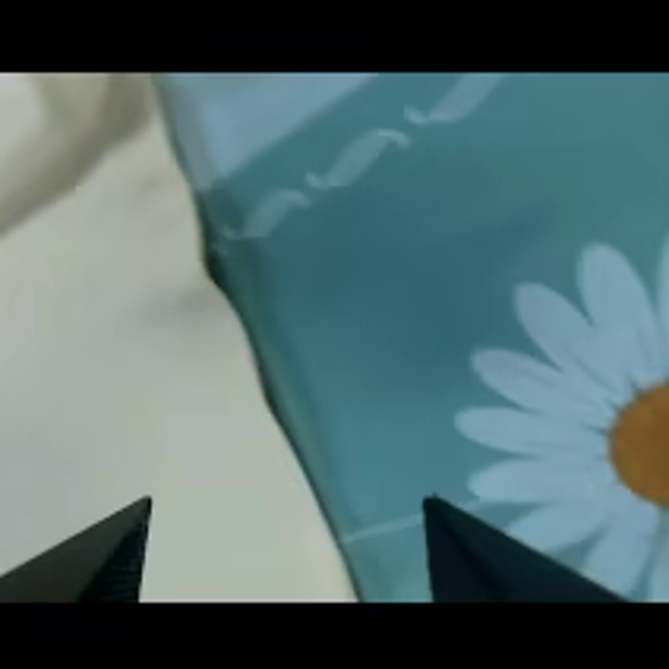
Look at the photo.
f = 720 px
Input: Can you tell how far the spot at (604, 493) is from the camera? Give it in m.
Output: 0.216
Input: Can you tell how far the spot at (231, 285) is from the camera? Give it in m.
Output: 0.258
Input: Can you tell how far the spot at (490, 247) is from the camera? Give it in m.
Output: 0.212
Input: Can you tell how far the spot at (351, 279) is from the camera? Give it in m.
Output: 0.235
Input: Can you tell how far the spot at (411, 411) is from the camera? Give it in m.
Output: 0.238
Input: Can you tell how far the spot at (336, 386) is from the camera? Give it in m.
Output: 0.249
